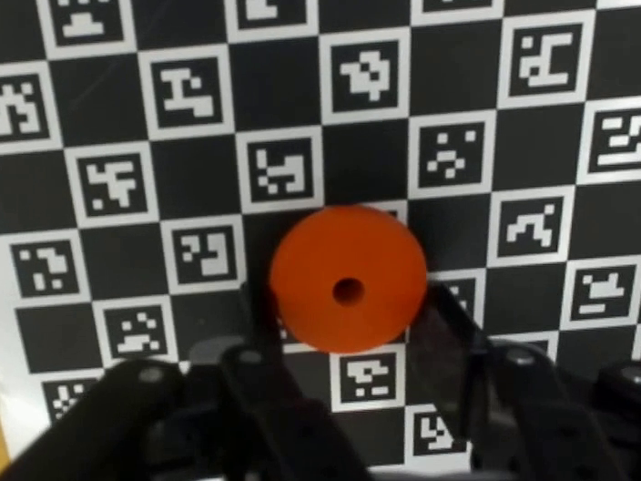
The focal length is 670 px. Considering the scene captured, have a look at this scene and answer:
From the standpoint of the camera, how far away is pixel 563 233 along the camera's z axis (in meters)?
0.173

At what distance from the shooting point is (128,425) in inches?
4.00

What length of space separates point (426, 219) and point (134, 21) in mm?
82

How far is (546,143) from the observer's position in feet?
0.537

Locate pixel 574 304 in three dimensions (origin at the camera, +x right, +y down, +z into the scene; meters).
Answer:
(0.063, 0.016, 0.181)

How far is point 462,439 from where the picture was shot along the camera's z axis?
14.5 cm

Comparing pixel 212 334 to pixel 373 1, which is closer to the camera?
pixel 373 1

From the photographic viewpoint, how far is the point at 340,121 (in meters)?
0.154

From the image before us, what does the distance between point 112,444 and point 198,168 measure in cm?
7.4

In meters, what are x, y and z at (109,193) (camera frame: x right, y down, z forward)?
(-0.050, -0.011, 0.152)

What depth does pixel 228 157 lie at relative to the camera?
15.3 cm

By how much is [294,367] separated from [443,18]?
9.2 cm

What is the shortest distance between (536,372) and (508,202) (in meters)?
0.052

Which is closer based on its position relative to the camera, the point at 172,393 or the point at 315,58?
the point at 172,393

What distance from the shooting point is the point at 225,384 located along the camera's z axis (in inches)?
4.67

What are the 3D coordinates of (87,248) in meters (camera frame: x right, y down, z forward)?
(-0.056, 0.002, 0.156)

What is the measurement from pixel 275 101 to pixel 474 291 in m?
0.070

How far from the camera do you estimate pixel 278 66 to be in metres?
0.148

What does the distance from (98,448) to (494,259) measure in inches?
4.37

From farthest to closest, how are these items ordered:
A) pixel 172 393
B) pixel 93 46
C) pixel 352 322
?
1. pixel 352 322
2. pixel 93 46
3. pixel 172 393

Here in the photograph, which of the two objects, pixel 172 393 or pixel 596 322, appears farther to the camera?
pixel 596 322

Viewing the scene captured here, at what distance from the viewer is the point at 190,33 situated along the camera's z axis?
142 mm

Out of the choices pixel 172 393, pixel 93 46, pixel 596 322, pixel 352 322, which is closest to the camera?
pixel 172 393
